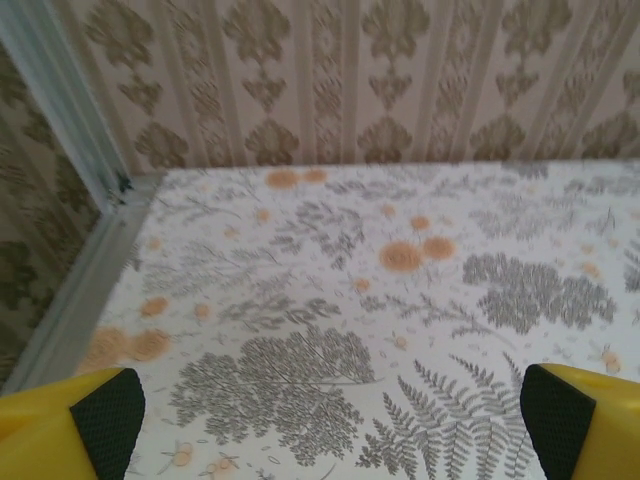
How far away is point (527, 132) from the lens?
477 millimetres

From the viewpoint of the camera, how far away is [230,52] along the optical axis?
41.3cm

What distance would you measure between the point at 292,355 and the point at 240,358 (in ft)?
0.139

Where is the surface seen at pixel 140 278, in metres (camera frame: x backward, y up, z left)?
(-0.378, -0.037, 0.179)

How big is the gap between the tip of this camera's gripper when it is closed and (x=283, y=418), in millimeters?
213

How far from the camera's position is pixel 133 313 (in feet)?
1.150

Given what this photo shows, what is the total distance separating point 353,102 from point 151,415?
37.1 cm

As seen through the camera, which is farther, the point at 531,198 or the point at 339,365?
the point at 531,198

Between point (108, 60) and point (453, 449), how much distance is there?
19.37 inches

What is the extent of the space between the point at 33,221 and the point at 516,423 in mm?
477

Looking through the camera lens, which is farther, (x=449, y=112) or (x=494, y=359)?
(x=449, y=112)

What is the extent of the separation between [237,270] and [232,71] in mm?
221

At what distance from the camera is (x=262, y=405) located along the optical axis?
11.41 inches

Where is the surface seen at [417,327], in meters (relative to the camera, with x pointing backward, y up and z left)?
(-0.331, -0.074, -0.080)

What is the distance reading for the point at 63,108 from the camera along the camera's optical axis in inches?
16.56

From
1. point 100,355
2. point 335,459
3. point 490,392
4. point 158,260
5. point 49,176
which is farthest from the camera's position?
point 49,176

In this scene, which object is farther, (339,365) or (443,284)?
(443,284)

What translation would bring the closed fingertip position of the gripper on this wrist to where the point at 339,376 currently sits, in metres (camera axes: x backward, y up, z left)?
(-0.210, -0.072, -0.011)

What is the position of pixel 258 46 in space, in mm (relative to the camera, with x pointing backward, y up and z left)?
(-409, 205, 69)

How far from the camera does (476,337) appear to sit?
0.323 metres

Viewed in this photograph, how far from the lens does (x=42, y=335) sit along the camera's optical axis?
354mm

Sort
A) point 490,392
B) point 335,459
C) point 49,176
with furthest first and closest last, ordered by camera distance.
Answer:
point 49,176, point 490,392, point 335,459

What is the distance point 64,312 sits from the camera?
368 millimetres

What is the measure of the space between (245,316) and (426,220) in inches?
8.51

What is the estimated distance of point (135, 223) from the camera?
1.472ft

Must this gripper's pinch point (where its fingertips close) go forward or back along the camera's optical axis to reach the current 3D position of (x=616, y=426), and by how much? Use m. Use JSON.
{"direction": "back", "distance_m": 0.029}

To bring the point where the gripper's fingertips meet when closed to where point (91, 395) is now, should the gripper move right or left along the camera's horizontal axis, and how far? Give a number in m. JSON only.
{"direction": "left", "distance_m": 0.048}
